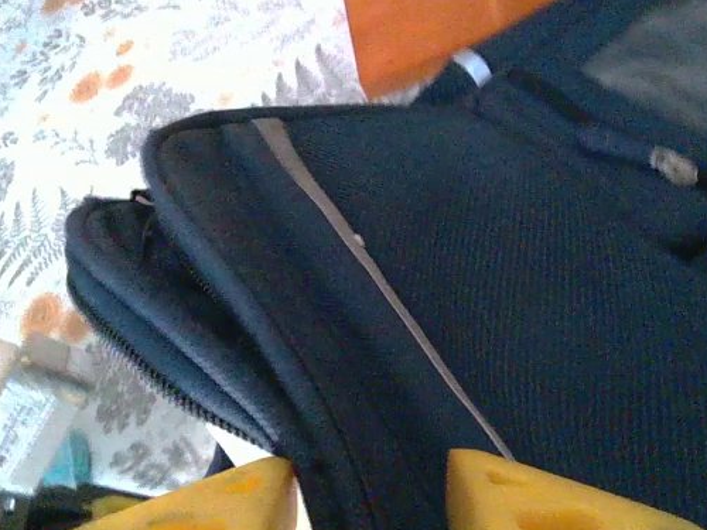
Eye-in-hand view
Prompt: Which is closer to the camera if you compare the spot at [661, 474] and the spot at [183, 489]?
Response: spot at [183, 489]

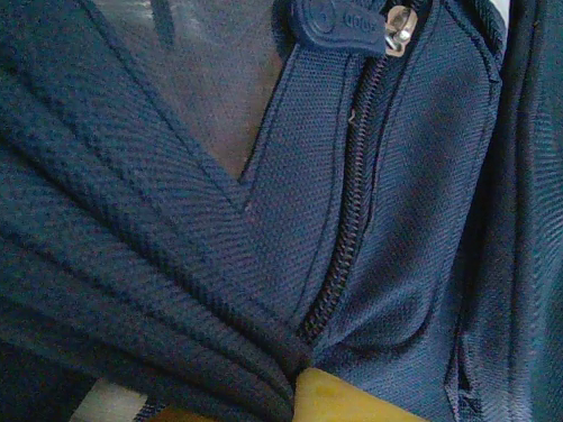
Prompt: Which is closer to the camera if you compare the spot at [164, 308] and the spot at [351, 312]?
Response: spot at [164, 308]

